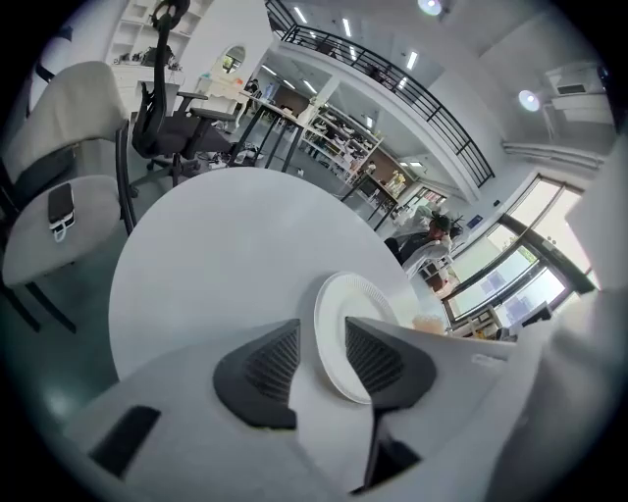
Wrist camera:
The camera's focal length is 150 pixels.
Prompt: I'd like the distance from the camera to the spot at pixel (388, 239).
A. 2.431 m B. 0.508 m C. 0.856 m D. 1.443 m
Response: D. 1.443 m

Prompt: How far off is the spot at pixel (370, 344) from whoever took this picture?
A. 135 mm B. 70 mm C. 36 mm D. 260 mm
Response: B. 70 mm

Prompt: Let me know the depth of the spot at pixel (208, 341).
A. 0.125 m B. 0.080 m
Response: B. 0.080 m

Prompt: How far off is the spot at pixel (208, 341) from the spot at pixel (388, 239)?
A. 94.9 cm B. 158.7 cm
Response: B. 158.7 cm

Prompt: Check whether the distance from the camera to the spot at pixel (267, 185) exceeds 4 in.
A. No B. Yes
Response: B. Yes

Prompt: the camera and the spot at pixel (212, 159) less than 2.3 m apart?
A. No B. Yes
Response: B. Yes

